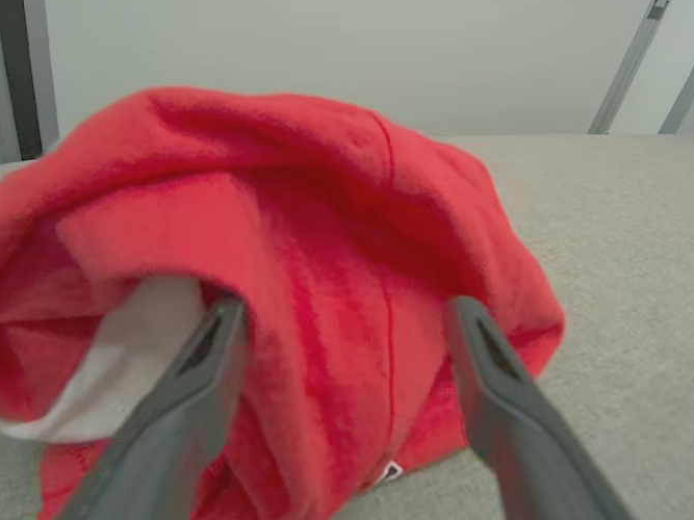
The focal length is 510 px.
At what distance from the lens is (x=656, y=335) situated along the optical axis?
0.806ft

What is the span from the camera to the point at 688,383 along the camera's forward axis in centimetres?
22.2

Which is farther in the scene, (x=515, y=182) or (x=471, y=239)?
(x=515, y=182)

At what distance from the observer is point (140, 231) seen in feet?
0.341

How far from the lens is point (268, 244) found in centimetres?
12.4

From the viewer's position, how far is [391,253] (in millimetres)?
142

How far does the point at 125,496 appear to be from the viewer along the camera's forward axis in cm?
6.2

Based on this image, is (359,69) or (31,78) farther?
(359,69)

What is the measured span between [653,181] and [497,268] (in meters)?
0.377

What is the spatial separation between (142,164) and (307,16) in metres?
0.604

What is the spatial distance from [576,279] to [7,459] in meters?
0.268

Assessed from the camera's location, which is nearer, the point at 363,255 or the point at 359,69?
the point at 363,255

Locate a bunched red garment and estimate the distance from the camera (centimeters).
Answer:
(336, 214), 13.6 centimeters

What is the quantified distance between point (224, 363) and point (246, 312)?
0.017 m

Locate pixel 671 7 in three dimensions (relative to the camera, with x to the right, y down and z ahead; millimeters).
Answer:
(572, -446, 893)

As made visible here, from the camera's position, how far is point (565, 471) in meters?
0.066

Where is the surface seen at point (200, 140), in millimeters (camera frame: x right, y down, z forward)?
(-32, -26, 112)

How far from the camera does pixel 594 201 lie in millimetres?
378
